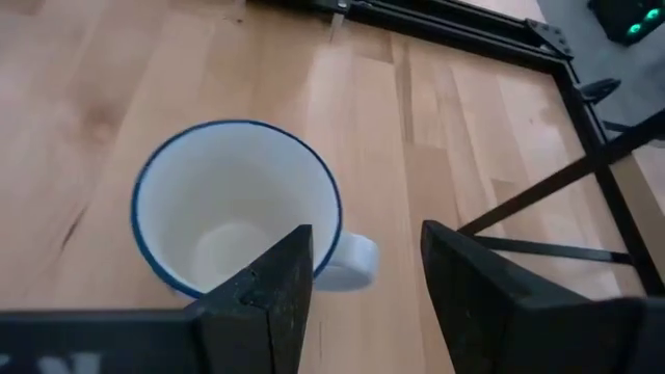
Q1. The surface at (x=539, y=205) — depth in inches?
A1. 13.3

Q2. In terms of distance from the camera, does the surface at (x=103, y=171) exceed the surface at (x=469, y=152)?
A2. Nope

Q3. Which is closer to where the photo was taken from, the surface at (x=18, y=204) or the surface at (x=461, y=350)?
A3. surface at (x=461, y=350)

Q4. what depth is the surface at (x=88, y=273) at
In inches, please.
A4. 8.1

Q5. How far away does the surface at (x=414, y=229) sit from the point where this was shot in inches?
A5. 11.2

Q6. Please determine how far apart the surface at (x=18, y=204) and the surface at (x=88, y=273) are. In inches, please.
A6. 2.6

